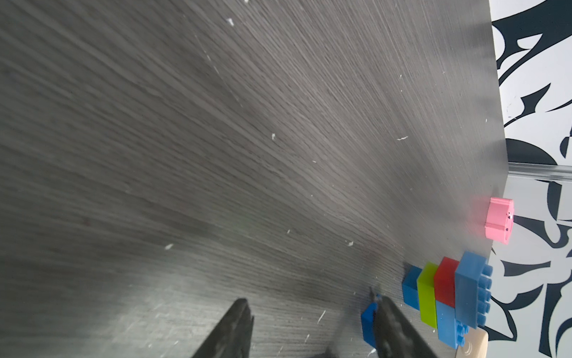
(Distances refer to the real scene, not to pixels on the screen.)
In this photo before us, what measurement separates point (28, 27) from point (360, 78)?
0.174 metres

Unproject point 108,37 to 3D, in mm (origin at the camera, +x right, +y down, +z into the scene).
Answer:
(-63, -47, 91)

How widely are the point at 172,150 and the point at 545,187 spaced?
1039 millimetres

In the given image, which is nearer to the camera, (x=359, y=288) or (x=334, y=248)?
(x=334, y=248)

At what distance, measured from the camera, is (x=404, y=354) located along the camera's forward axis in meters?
0.065

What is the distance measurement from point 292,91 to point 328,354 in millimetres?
194

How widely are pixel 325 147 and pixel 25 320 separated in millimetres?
151

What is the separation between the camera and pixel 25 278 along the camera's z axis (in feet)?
0.283

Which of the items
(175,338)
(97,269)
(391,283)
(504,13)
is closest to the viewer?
(97,269)

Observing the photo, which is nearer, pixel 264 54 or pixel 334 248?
pixel 264 54

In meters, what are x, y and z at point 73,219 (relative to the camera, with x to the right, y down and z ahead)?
(-0.074, 0.013, 0.092)

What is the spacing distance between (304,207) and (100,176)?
0.346ft

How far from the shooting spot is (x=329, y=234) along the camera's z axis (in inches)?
7.05

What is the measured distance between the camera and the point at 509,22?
416 millimetres

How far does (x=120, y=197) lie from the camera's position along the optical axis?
9.9 centimetres

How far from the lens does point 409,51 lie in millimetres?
226

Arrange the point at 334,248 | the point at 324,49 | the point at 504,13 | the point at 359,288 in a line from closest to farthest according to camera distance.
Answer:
the point at 324,49 → the point at 334,248 → the point at 359,288 → the point at 504,13

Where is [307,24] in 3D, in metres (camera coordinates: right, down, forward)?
(0.014, -0.088, 0.145)

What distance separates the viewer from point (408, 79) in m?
0.231

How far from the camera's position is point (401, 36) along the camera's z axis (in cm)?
21.4

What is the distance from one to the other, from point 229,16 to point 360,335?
260mm

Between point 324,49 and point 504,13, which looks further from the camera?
point 504,13

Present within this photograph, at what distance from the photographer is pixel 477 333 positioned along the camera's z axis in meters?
0.516
